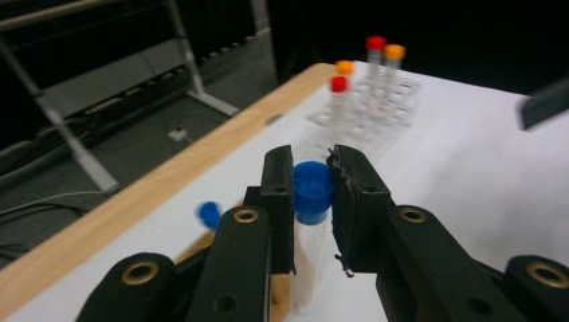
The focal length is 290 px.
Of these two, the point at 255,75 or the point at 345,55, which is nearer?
the point at 345,55

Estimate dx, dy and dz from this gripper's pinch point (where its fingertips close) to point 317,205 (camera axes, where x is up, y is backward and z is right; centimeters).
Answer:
(-0.6, 2.4, 0.0)

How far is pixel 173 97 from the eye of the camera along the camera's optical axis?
1.94 meters

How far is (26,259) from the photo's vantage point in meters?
0.36

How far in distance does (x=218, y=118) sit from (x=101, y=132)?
688mm

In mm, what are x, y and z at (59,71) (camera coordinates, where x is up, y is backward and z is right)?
(483, -1554, -1210)

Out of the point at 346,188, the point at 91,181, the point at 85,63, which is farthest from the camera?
the point at 85,63

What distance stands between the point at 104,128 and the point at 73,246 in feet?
5.20

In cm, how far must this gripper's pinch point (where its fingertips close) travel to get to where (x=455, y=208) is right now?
28.6

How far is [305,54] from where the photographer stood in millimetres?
1573

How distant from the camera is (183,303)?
0.203ft

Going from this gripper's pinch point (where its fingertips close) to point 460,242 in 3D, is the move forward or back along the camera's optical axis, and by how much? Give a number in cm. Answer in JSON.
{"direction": "forward", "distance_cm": 18.4}

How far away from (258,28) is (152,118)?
4.695 ft

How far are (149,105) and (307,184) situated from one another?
2.04 m

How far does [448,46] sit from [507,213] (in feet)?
2.58

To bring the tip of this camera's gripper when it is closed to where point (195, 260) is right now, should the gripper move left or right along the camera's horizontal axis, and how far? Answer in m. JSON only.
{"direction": "left", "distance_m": 0.031}

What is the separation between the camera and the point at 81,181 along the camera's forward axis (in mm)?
1402

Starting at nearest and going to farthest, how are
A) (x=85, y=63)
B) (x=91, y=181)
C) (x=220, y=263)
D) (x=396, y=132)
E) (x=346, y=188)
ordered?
(x=220, y=263)
(x=346, y=188)
(x=396, y=132)
(x=91, y=181)
(x=85, y=63)

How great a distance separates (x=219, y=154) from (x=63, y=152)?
1.59m

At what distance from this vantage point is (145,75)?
1.61 metres

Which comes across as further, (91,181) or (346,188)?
(91,181)

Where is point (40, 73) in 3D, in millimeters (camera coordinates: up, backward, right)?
(460, -1502, -1266)

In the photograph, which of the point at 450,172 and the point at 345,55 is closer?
the point at 450,172

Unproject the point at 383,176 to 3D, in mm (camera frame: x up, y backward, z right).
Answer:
(-19, -377, 127)

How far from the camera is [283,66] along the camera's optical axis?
1.59 meters

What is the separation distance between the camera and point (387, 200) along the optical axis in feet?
0.24

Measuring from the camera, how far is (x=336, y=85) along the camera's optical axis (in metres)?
0.32
